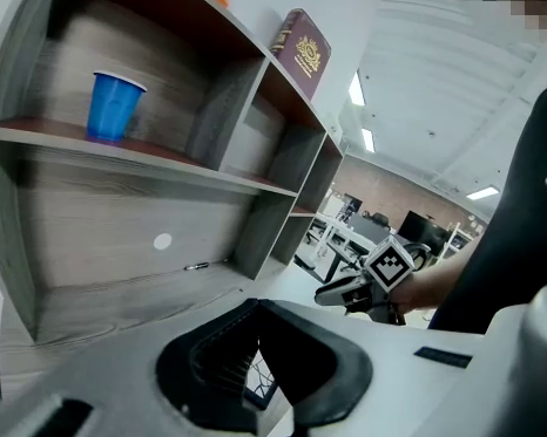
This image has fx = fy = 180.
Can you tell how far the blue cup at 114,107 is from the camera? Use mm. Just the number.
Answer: 139
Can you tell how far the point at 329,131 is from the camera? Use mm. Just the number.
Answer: 504
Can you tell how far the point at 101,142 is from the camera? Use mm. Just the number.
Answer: 135
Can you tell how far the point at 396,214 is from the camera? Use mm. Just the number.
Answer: 4508
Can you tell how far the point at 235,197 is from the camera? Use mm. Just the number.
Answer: 533
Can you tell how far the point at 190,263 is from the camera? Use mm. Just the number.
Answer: 514
